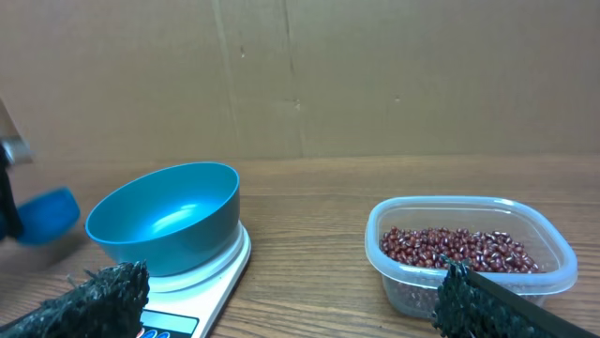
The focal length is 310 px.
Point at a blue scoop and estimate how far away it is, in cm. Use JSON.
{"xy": [49, 214], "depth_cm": 39.7}
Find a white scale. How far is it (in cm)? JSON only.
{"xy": [188, 296], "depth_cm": 31.3}
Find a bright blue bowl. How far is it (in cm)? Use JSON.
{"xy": [163, 222], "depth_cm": 40.7}
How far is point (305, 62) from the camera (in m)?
0.573
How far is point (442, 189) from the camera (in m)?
0.473
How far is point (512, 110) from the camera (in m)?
0.521
